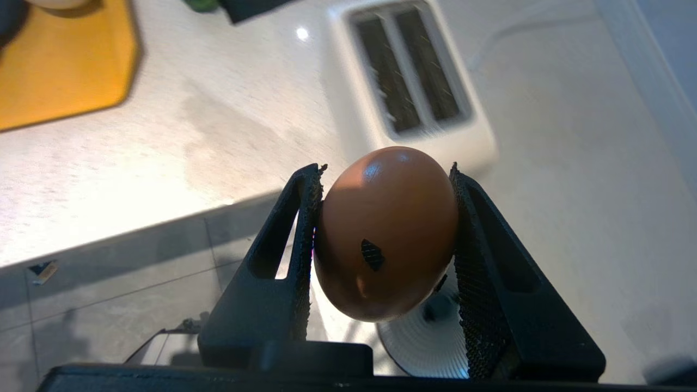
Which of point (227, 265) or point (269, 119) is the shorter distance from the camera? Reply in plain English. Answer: Point (269, 119).
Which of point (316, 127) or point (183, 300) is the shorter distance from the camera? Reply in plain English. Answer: Point (316, 127).
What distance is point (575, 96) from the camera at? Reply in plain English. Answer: About 54 cm.
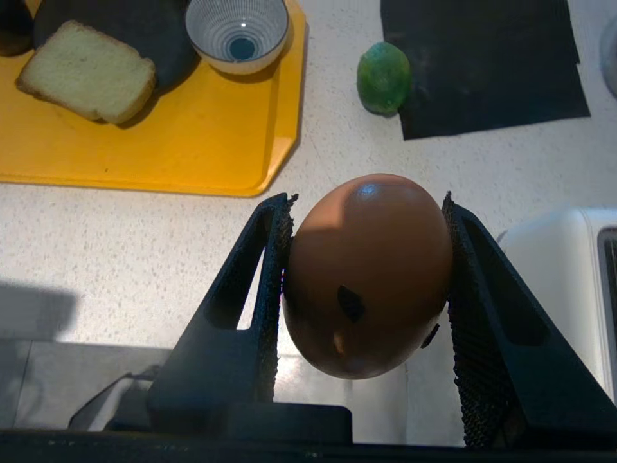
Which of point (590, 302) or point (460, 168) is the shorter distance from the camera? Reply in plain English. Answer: Point (590, 302).
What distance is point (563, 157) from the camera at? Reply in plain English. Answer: About 48 cm.
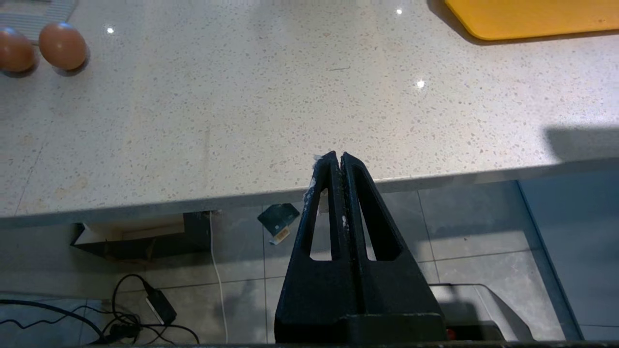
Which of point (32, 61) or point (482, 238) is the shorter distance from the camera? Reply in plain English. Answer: Point (32, 61).
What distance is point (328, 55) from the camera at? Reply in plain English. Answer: About 39 cm.
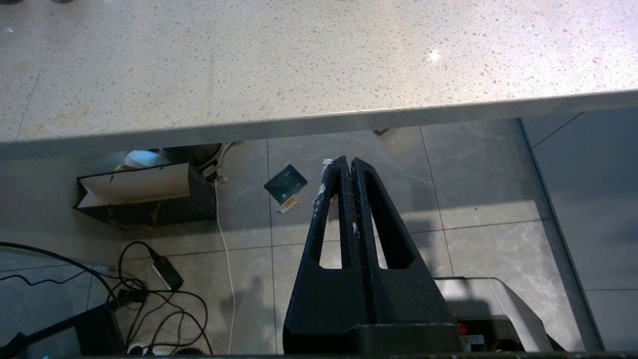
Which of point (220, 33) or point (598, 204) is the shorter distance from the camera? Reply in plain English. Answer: Point (220, 33).
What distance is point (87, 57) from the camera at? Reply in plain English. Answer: About 34 cm.
